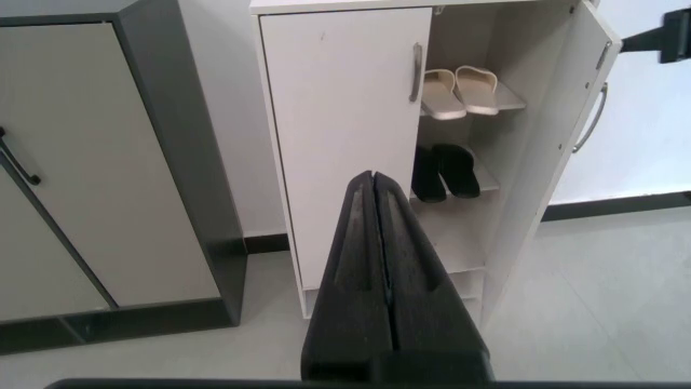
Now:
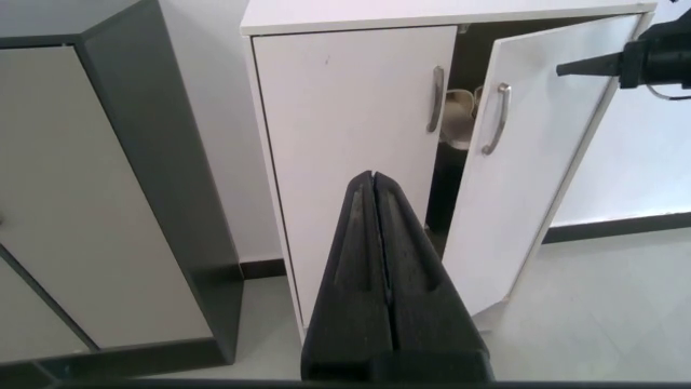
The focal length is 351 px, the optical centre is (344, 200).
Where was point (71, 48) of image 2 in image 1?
[110, 24]
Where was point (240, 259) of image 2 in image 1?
[244, 234]
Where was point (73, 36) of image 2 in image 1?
[111, 14]
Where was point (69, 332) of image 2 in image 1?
[93, 289]
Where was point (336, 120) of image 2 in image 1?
[331, 91]
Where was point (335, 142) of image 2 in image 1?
[330, 111]
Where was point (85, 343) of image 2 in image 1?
[107, 300]
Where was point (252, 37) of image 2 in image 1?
[259, 16]
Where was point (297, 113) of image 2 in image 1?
[297, 84]
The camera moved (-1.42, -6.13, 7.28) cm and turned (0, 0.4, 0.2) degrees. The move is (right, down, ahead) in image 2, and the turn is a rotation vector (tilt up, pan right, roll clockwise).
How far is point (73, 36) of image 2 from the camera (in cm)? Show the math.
Same point in image 1: (111, 14)
Lens distortion: small
With the camera's turn undone = (111, 14) rotated by (0, -0.4, -0.2) degrees = (107, 14)
Parallax in x = 107 − 73 = 34 px
Pixels from centre = 107 − 344 = -237 px
Depth = (focal length × move right − pixels from centre × move ahead) ÷ parallax = (351 × (-1.42) − (-237) × 7.28) ÷ 34 = (-498.42 − (-1725.36)) ÷ 34 = 1226.94 ÷ 34 = 36.1 cm
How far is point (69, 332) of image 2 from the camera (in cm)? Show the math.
Same point in image 1: (93, 289)
Lens distortion: small
With the camera's turn undone = (93, 289) rotated by (0, -0.4, -0.2) degrees = (90, 290)
Parallax in y = 290 − 332 = -42 px
Pixels from centre = 290 − 200 = 90 px
Depth = (focal length × move down − pixels from centre × move ahead) ÷ parallax = (351 × (-6.13) − 90 × 7.28) ÷ (-42) = (-2151.63 − 655.2) ÷ (-42) = -2806.83 ÷ (-42) = 66.8 cm
